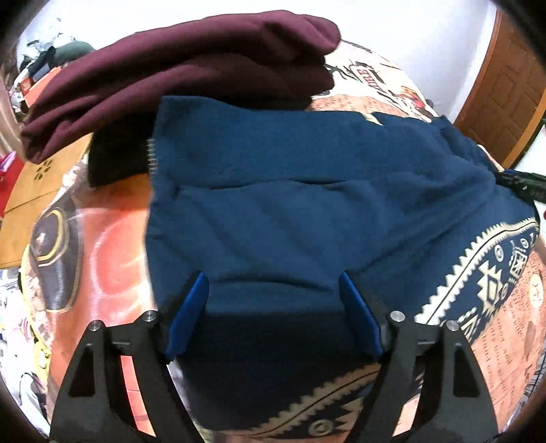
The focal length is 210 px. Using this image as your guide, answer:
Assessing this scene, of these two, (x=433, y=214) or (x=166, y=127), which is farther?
(x=433, y=214)

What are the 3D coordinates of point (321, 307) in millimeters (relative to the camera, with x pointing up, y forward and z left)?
(-52, 116, -29)

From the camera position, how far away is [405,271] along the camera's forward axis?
130 millimetres

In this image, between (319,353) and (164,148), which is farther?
(164,148)

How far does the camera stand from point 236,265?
12.3 cm

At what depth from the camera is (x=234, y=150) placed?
0.140 m

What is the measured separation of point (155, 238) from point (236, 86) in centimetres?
12.4

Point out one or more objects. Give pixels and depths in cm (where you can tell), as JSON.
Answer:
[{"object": "printed bedspread", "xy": [105, 245], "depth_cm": 13.5}, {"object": "navy blue garment", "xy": [307, 198], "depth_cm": 14.1}, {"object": "wooden door", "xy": [505, 78]}, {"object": "folded maroon garment", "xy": [177, 68], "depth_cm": 10.0}]

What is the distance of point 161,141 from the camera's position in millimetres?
124

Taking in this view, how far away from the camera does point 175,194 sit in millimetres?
138

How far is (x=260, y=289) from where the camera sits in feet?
0.390

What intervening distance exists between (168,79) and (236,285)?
139mm

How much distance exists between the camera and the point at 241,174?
0.142 m

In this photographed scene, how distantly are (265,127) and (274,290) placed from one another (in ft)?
0.375

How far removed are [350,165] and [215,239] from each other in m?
0.115

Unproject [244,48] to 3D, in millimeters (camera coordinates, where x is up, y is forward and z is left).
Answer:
(119, 108, 20)

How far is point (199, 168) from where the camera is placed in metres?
0.137
